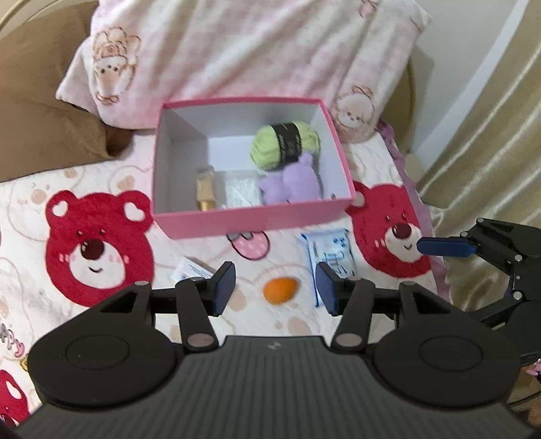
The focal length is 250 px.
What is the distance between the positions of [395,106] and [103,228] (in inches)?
32.13

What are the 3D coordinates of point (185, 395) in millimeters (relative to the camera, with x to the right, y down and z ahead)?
(-19, 39, 41)

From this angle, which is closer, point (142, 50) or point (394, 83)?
point (142, 50)

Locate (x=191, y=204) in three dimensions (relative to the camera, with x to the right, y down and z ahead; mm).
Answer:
(-138, -11, 412)

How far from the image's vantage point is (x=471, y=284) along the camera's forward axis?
597 millimetres

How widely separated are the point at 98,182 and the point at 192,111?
0.222 m

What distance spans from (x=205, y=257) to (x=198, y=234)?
38mm

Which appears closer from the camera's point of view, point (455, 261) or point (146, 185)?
point (146, 185)

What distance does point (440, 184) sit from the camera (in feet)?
2.240

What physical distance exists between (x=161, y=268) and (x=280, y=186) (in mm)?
235

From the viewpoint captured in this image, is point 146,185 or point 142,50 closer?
point 142,50

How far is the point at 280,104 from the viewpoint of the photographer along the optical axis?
1.378 feet

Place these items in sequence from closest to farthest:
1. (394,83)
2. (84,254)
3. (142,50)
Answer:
(142,50) → (84,254) → (394,83)

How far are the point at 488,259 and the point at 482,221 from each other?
0.044 m

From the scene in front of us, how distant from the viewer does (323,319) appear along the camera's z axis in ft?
1.208

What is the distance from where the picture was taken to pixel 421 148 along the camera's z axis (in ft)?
3.122

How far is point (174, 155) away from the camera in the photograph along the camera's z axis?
0.444 m

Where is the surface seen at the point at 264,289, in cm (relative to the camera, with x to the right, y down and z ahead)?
(-1.4, 11.5, 35.7)

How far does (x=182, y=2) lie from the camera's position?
265mm

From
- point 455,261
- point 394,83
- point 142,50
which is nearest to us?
point 142,50

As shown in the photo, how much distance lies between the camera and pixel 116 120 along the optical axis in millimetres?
373

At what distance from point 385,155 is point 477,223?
39.2 cm

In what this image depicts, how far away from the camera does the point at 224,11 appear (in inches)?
11.92
